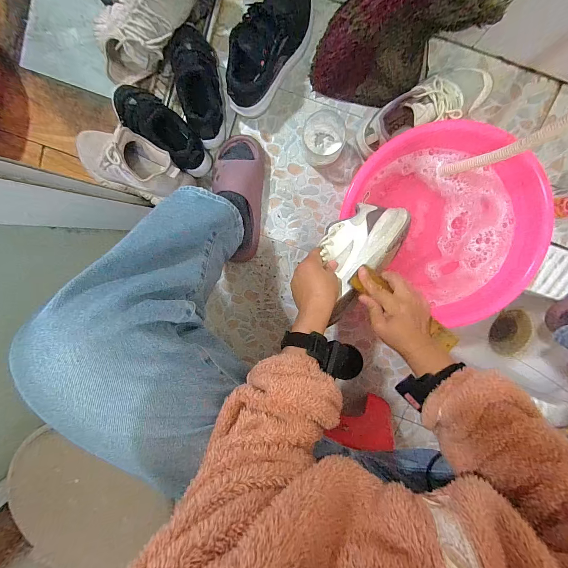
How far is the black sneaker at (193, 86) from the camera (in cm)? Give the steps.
Edge pixels: (183, 24), (215, 148)
Real size across the view ≈ 25.1 cm
Apparent size = √((215 - 183)² + (148 - 24)²) = 128 px
Focal length ≈ 290 px
Depth = focal length × real size / apparent size = 290 × 25.1 / 128 = 56.9 cm
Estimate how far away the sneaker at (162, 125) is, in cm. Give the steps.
Edge pixels: (114, 91), (212, 165)
Real size across the view ≈ 24.5 cm
Apparent size = √((212 - 114)² + (165 - 91)²) = 123 px
Depth = focal length × real size / apparent size = 290 × 24.5 / 123 = 57.8 cm
